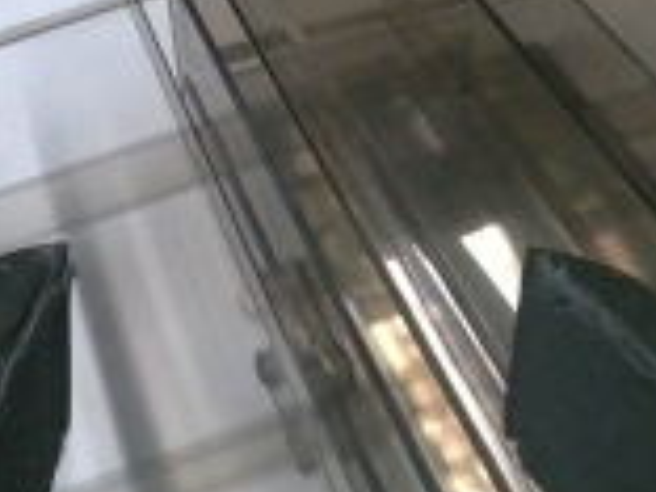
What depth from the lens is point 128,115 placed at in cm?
29.6

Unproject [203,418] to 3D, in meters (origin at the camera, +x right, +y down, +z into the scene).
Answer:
(-0.034, 0.047, 0.247)

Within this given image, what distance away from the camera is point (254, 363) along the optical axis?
9.61 inches

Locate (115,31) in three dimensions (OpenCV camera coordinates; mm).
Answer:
(-62, -62, 259)

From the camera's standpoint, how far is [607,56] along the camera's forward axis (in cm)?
29.4

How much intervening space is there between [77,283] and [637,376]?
0.22 m

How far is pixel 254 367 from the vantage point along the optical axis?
257 millimetres

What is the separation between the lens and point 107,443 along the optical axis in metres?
0.24

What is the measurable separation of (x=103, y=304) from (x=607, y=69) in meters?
0.17

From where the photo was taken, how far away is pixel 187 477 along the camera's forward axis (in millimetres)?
237

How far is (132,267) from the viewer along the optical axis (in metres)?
0.28

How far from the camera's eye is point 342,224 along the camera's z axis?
0.16 metres

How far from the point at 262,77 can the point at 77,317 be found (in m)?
0.12

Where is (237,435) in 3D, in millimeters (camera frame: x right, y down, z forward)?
(-25, 51, 245)

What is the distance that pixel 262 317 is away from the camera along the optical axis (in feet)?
0.78
